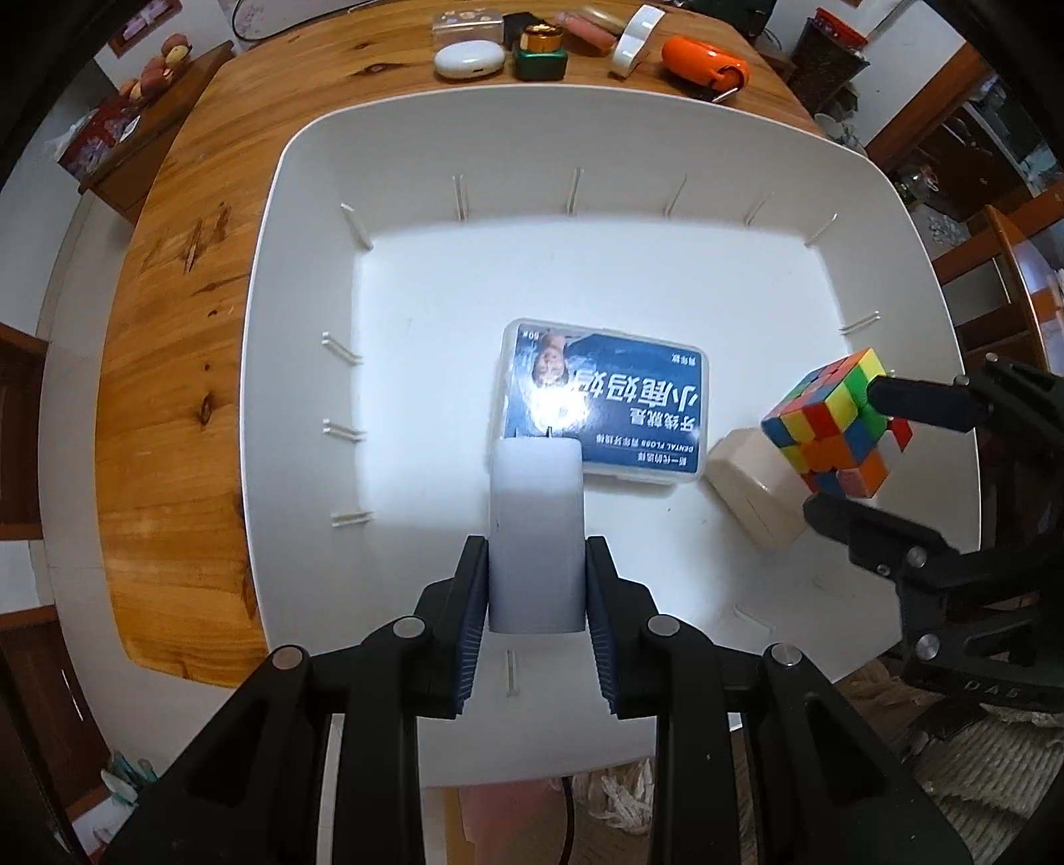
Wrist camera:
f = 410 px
A gripper closing on the floss box needs an opening of about 5.5 centimetres.
For the floss box versus the white block, closer to the camera is the white block.
The straight-line distance between the white bin at (312, 199) and the white block at (535, 525) is 15.6 centimetres.
